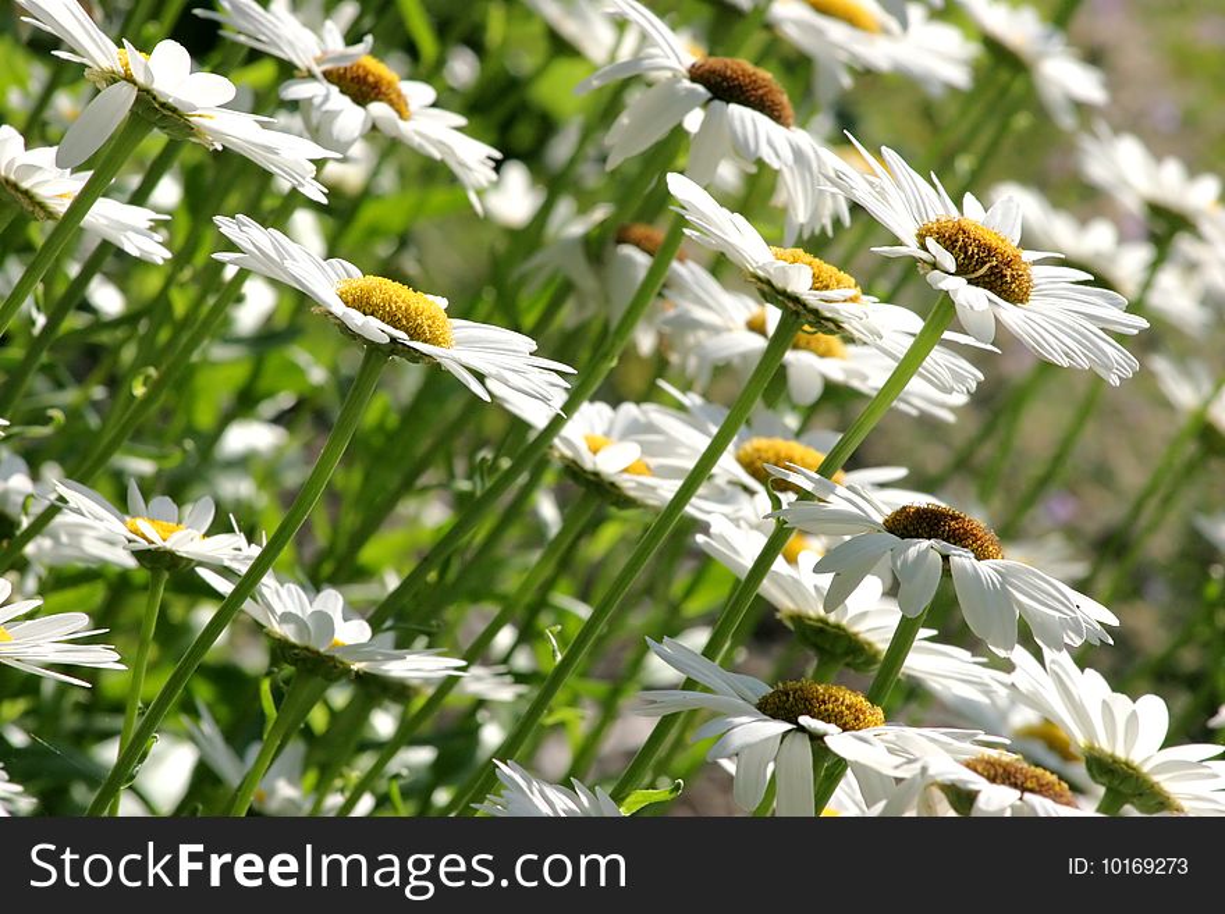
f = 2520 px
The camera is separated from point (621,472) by 581 millimetres.
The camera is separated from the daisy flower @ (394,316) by 471 millimetres.
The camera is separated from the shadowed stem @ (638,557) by 500 millimetres.
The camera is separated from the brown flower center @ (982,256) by 492 millimetres.
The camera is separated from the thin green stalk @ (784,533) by 489 millimetres.
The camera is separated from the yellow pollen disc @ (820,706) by 466 millimetres.
